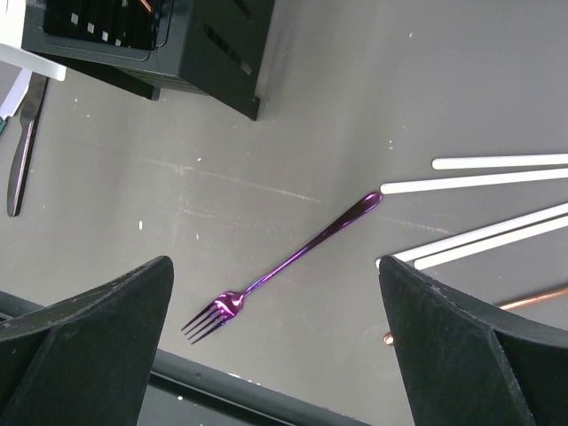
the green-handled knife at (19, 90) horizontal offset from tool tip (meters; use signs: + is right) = -0.27
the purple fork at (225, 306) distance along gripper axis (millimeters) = 63
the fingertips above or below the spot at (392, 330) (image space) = above
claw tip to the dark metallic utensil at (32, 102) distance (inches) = 14
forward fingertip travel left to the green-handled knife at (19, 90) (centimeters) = 25
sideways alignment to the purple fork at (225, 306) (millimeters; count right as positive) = -50
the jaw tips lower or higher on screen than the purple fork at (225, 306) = higher
